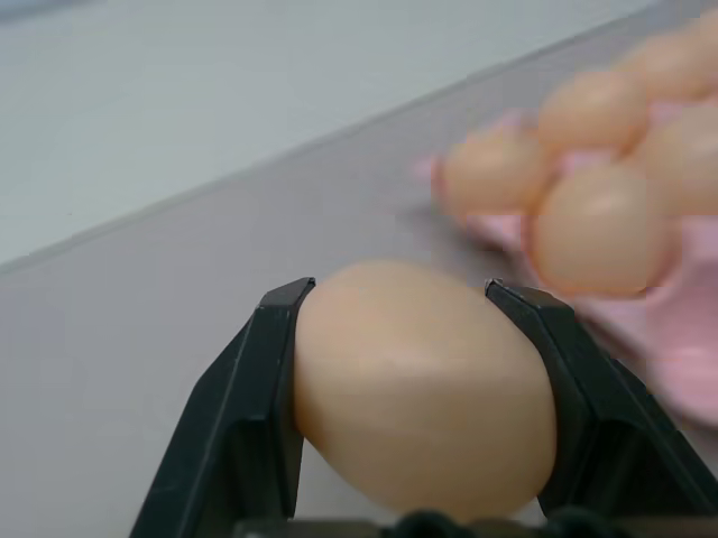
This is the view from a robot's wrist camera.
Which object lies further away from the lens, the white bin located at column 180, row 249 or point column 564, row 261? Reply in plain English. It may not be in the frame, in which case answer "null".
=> null
Point to an egg, then give the depth in centimetres. It may not be in the frame, in which case answer "null".
=> column 420, row 382, 6.4 cm
